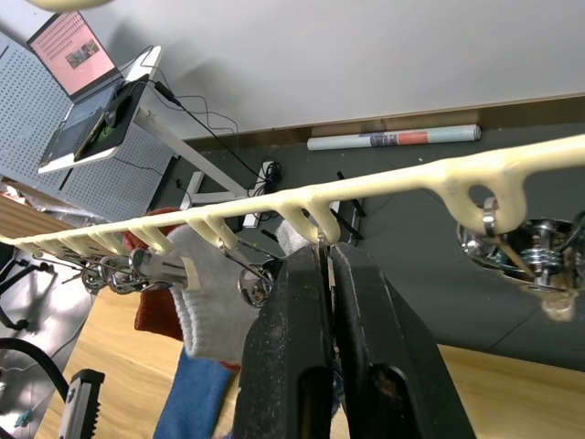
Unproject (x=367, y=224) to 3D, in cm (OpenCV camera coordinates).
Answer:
(24.3, 1.9, 117.9)

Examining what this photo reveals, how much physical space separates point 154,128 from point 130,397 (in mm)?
885

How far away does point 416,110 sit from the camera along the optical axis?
1158 millimetres

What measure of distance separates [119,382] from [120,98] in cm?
89.0

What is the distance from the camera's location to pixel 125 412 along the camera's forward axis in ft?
1.533

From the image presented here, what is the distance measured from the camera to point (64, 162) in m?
1.103

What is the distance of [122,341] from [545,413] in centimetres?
52.5

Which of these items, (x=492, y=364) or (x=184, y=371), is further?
(x=184, y=371)

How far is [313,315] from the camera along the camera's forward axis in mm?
66

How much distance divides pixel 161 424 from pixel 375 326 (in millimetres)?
442

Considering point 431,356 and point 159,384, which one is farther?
point 159,384

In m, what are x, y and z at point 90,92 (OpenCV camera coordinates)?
(-0.727, -0.451, 1.262)

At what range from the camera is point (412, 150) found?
47.85 inches

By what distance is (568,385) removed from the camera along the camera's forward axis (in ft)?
0.760

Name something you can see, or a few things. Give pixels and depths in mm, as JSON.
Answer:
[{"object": "clip", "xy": [320, 247], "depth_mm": 90}]

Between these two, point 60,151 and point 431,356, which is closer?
point 431,356

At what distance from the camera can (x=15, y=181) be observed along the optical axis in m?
1.421

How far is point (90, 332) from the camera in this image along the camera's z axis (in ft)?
1.947
